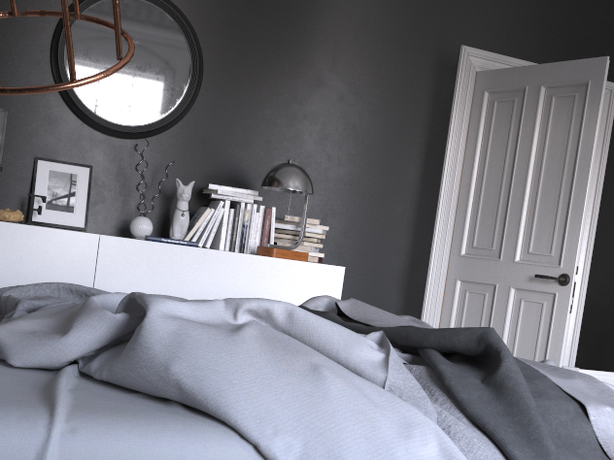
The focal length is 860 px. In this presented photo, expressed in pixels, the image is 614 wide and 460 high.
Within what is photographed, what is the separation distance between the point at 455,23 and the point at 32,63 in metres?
2.88

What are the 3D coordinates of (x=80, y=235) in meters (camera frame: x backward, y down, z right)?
(-4.64, 0.03, -1.22)

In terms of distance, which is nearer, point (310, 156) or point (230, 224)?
point (230, 224)

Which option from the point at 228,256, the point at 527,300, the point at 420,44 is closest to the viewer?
the point at 228,256

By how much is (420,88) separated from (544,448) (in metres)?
4.53

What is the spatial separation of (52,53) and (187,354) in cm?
383

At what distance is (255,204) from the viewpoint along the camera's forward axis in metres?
5.68

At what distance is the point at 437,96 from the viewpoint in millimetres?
6152

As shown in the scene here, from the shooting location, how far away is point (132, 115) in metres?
5.35

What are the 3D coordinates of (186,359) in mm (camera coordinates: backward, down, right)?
(-1774, 270, -252)

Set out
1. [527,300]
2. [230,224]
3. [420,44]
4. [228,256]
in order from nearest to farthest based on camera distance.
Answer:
[228,256] → [230,224] → [527,300] → [420,44]

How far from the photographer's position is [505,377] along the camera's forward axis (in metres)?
1.98

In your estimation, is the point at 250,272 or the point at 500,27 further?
the point at 500,27

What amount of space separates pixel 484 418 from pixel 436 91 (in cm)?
452

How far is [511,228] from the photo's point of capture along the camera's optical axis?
5802mm

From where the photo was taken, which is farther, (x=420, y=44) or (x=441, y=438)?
(x=420, y=44)

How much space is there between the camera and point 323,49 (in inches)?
229

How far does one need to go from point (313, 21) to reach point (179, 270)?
2.01 m

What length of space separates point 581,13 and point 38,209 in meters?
4.19

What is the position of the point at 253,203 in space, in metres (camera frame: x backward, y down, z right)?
(-5.30, -0.16, -0.33)

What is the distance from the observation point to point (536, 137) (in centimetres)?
576

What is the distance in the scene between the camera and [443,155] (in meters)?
6.18

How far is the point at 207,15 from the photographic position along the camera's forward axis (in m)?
5.54
